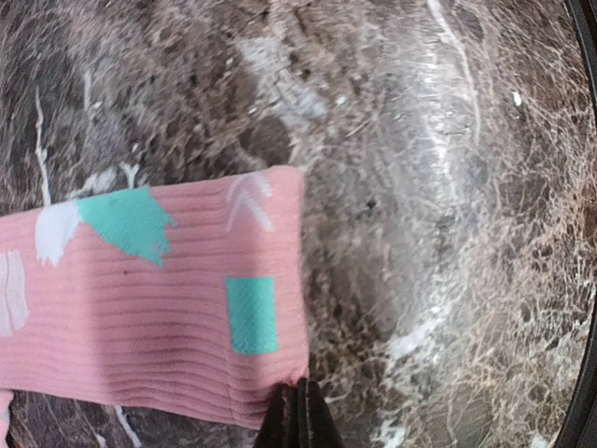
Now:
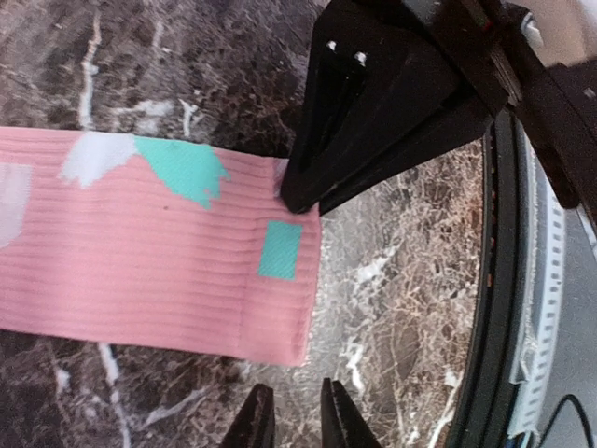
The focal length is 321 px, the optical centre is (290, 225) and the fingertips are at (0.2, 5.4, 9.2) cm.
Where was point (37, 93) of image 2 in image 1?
[13, 193]
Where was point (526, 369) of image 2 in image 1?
out of view
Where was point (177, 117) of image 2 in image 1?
[121, 186]
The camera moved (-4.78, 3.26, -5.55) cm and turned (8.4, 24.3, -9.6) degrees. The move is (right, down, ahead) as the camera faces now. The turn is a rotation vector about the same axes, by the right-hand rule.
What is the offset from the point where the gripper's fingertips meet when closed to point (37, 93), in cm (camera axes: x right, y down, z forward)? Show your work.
Same point in image 1: (13, 193)
Lens distortion: too large to triangulate
Depth by eye: about 10.7 cm
Right of the camera: about -11.7 cm
Down from the camera: about -6.1 cm
Offset = (right, down, depth) - fingertips = (-11.7, -6.1, 10.7) - (0.2, 5.4, 9.2) = (-11.9, -11.5, 1.5) cm
If I closed now, would that point be between the fingertips? no
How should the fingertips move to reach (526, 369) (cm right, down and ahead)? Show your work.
Same point in image 1: out of view, so can't triangulate
Depth by eye: about 18.0 cm
Right of the camera: about 17.9 cm
Down from the camera: about 10.9 cm
Offset = (right, down, depth) - fingertips = (17.9, 10.9, 18.0) - (0.2, 5.4, 9.2) = (17.7, 5.5, 8.8) cm
If I closed now, would that point be between the fingertips? no
